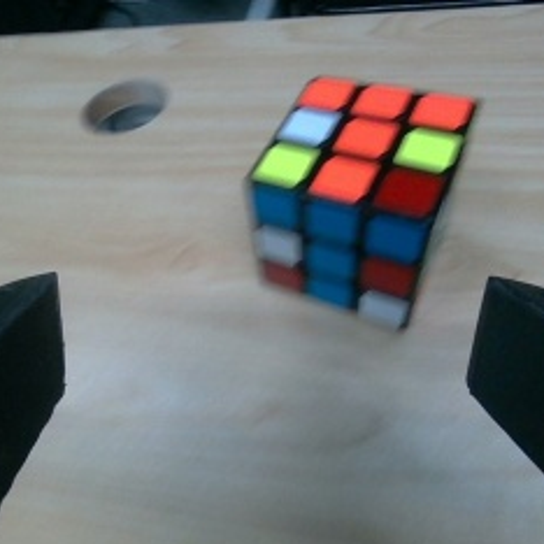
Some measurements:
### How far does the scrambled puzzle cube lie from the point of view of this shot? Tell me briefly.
Looks like 14.8 centimeters.

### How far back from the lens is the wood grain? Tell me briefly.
The wood grain sits about 16.4 centimeters away.

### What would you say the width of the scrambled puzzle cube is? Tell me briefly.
Looks like 5.4 centimeters.

